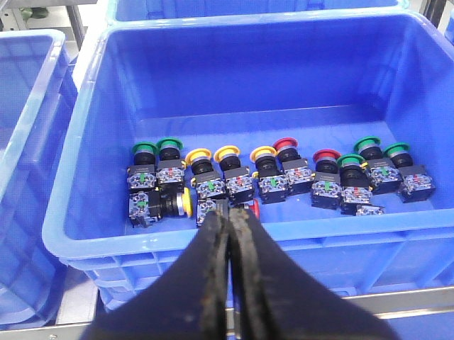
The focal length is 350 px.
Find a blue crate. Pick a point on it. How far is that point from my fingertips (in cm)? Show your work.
Where the fingertips would meet: pixel (226, 254), depth ~ 11.6 cm
Blue crate: pixel (38, 93), depth ~ 36.4 cm
Ahead = object depth - fingertip depth = 36.4 - 11.6 = 24.8 cm
Right of the fingertips ~ -19.4 cm
Down from the fingertips ~ -9.7 cm
Distance = sqrt(ahead**2 + right**2 + down**2) = sqrt(24.8**2 + (-19.4)**2 + (-9.7)**2) = 32.9 cm
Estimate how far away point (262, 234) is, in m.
0.093
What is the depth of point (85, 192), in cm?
31.1
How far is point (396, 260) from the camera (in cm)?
32.3
